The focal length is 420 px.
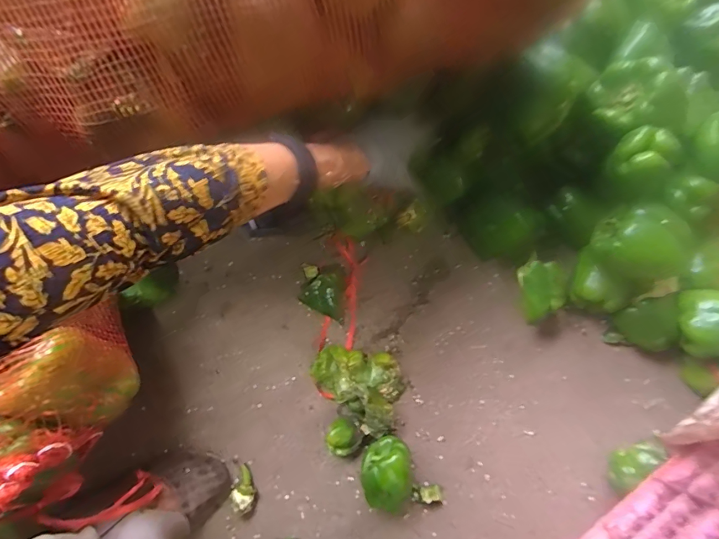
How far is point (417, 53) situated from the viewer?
0.41 m

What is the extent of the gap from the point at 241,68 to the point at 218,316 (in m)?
0.38

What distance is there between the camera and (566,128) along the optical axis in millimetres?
578

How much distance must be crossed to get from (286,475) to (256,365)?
15.7 centimetres

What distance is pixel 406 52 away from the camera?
39.8cm

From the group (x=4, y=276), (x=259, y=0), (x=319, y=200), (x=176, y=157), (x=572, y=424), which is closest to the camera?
(x=4, y=276)

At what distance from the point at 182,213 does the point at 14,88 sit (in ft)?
0.73

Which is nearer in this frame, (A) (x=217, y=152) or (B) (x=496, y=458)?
(A) (x=217, y=152)

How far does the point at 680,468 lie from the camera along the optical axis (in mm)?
490

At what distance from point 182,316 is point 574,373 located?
22.84 inches

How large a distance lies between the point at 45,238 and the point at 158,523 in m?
0.40

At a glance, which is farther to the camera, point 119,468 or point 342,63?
point 119,468

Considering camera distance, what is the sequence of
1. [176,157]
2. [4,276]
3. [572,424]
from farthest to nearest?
1. [572,424]
2. [176,157]
3. [4,276]

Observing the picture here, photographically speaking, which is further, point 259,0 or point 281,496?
point 281,496

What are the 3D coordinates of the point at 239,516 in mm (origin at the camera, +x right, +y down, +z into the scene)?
(-164, 338, 578)

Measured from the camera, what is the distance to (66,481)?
0.46 metres

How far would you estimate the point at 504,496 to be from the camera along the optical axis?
1.943ft

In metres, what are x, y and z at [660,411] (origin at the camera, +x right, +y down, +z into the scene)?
(0.435, 0.205, 0.612)

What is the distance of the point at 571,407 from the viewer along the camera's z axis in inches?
24.23

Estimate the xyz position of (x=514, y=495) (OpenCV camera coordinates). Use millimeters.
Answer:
(217, 316, 592)

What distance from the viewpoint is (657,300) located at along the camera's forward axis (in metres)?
0.58

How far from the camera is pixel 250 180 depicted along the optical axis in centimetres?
30.5

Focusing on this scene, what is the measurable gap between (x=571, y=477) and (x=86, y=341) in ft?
2.08
